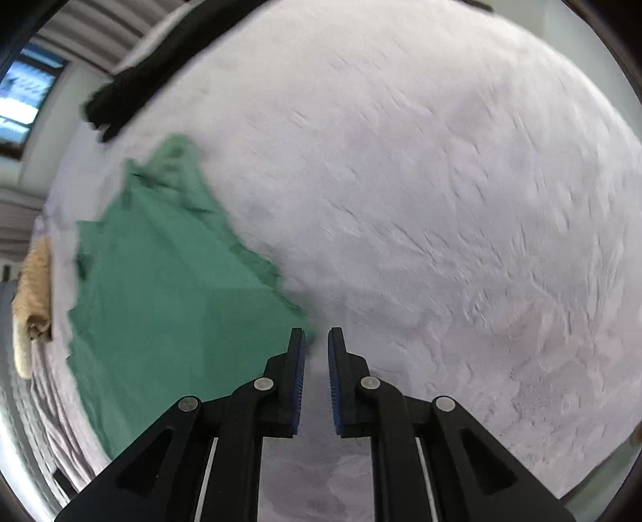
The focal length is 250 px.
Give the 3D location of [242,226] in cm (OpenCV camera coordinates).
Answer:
(-6.1, -3.7, 18.8)

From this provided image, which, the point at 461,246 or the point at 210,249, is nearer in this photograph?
the point at 461,246

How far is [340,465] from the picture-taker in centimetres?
13.9

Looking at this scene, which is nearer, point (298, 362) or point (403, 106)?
point (298, 362)

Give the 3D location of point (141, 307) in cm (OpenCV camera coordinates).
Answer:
(-17.9, 3.6, 20.2)

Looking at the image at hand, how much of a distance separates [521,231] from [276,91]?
23.5 centimetres

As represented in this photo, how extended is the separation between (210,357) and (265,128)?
199mm

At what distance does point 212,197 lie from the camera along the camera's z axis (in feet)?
0.655

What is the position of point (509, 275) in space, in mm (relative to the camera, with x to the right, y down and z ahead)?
(121, 2, 121)

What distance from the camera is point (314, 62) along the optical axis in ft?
0.568

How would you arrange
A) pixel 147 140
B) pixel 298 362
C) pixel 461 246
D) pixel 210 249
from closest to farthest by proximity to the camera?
1. pixel 298 362
2. pixel 461 246
3. pixel 210 249
4. pixel 147 140

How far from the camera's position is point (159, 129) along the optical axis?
0.822 ft

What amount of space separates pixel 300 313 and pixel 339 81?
19.2cm

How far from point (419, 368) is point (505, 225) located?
4.20 inches

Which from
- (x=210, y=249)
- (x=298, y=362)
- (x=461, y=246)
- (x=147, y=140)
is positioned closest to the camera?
(x=298, y=362)

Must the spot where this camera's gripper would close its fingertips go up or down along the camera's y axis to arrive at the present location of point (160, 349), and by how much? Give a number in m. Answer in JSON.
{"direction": "down", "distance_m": 0.036}

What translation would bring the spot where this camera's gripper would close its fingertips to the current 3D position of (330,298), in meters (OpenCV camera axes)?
(0.007, -0.020, 0.027)

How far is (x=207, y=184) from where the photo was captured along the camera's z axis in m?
0.208

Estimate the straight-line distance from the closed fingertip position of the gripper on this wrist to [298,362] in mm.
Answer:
36

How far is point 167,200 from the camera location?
20.5cm

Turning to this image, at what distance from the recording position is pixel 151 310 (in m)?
0.198

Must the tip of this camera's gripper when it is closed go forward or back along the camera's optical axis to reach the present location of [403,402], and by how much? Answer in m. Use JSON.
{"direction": "back", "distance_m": 0.063}

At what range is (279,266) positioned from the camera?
17.2cm

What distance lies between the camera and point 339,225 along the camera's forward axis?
157 mm

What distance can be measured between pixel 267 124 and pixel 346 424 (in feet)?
0.724

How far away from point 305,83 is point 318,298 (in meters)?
0.187

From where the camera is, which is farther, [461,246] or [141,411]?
[141,411]
